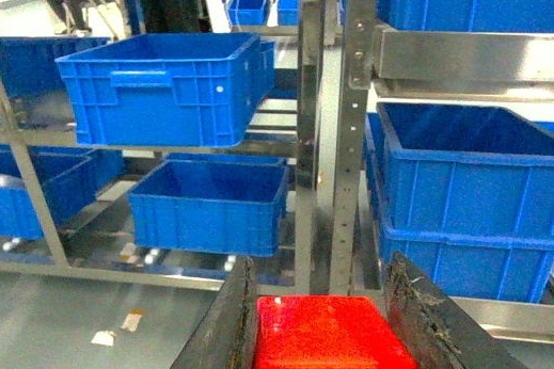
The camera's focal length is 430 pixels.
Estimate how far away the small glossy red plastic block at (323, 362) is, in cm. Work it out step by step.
Physical size ~ 2.9 cm
Edge pixels: (254, 362), (415, 362)
Size in pixels = 415 - 254 = 161 px
Depth = focal length * physical size / size in pixels = 430 * 2.9 / 161 = 7.7 cm
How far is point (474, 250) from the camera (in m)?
0.867
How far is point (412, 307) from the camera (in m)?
0.082
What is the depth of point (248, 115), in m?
0.886
